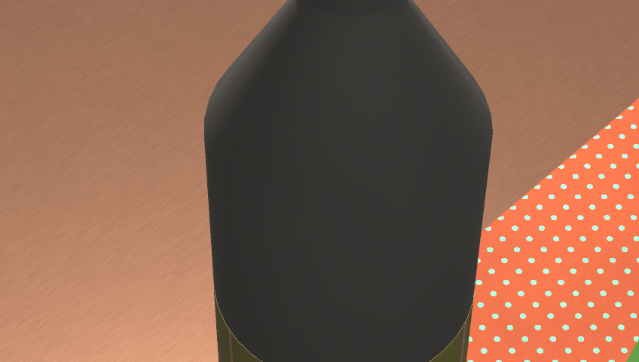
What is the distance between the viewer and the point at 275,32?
53.9cm

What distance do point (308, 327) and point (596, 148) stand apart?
1.060 feet

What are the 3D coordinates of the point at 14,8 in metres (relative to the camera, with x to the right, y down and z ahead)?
(-0.292, -0.165, 1.800)

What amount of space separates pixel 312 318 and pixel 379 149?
0.070 m

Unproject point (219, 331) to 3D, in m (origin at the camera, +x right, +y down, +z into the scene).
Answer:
(-0.034, 0.051, 0.635)

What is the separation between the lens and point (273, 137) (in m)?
0.540

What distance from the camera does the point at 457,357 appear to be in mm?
630

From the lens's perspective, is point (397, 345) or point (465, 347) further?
point (465, 347)

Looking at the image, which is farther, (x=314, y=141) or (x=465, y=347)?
(x=465, y=347)

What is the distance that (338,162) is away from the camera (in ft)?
1.756

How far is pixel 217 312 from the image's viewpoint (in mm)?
630

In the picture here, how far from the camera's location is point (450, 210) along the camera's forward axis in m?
0.553

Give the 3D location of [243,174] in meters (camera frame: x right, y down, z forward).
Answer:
(-0.022, -0.002, 0.551)

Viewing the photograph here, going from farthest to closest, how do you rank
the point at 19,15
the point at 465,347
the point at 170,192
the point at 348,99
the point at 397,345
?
the point at 19,15 → the point at 170,192 → the point at 465,347 → the point at 397,345 → the point at 348,99

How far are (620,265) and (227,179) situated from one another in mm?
318

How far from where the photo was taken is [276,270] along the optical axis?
0.566m

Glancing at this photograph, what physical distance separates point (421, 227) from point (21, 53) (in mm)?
1260

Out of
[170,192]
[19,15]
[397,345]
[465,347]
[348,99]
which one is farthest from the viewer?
[19,15]

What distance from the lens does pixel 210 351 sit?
155.3cm

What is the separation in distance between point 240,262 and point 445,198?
0.070 meters

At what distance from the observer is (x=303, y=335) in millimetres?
586

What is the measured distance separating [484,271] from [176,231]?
829 mm

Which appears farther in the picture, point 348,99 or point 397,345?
point 397,345
